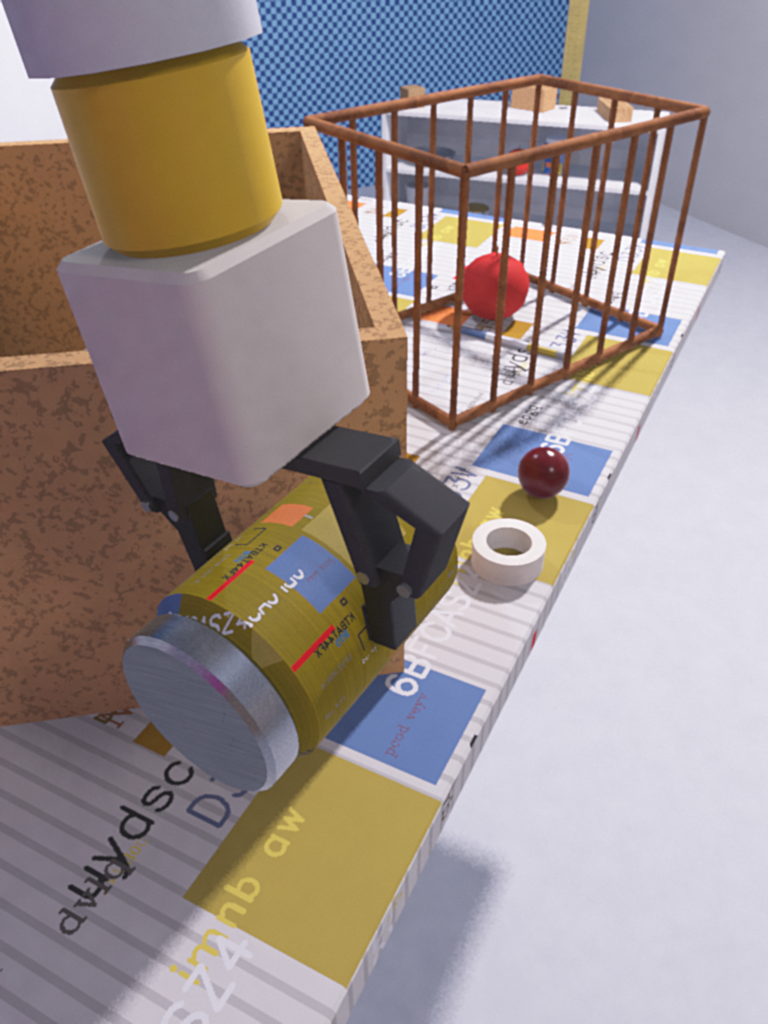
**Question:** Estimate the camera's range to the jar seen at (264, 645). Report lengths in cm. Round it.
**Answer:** 25

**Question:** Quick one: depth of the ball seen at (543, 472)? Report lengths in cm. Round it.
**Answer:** 62

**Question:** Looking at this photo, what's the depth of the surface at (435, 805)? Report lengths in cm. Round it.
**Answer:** 43

